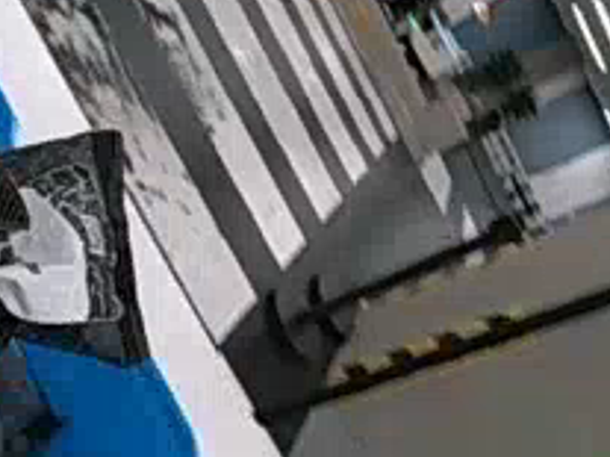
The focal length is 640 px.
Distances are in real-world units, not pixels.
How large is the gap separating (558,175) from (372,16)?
18.072ft

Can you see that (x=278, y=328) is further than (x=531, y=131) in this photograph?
No

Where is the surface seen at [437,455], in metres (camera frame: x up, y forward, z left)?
(-0.891, 2.529, -0.512)

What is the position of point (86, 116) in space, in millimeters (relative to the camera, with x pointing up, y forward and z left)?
(335, 1854, 651)

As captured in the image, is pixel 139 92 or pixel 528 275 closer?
pixel 139 92

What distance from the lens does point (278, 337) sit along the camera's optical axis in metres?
2.390

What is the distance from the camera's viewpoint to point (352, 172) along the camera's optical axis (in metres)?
4.344

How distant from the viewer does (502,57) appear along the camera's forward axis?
37.882ft

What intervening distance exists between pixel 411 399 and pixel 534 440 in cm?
45.7

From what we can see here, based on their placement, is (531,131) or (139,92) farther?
(531,131)

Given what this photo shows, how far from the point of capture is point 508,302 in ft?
8.114

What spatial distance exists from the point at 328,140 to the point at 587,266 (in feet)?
6.663

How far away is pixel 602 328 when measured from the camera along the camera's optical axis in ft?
7.359

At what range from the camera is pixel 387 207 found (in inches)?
190.08

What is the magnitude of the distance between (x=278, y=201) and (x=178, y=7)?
38.48 inches

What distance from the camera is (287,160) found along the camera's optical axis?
3286mm

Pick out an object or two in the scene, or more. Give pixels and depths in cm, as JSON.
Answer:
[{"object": "packet", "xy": [92, 246], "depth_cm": 17.9}]

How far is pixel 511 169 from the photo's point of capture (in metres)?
11.703
